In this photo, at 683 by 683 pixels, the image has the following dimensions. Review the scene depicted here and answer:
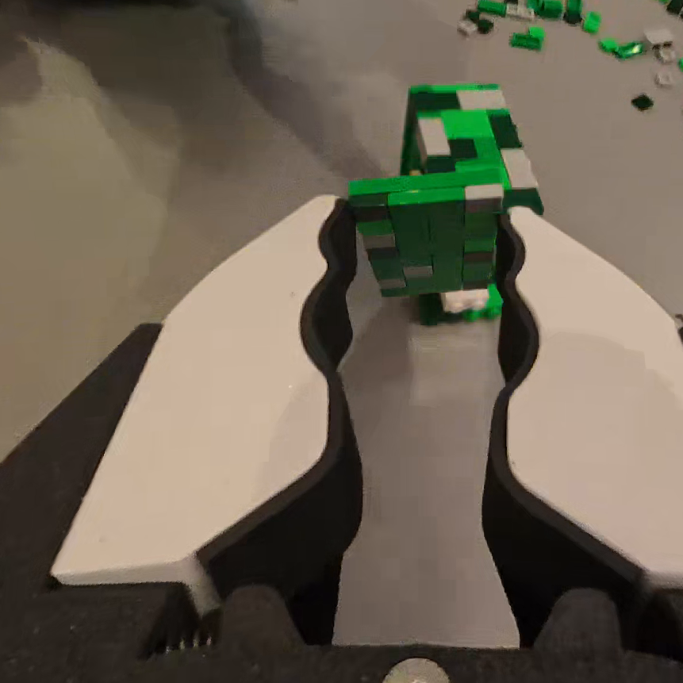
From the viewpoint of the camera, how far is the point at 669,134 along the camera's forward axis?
0.287 meters

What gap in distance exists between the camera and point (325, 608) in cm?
19.6

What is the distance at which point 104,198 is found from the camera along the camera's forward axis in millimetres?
267

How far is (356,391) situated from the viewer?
22.7 centimetres

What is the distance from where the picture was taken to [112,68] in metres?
0.304

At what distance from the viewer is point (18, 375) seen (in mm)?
231

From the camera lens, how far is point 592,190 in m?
0.270
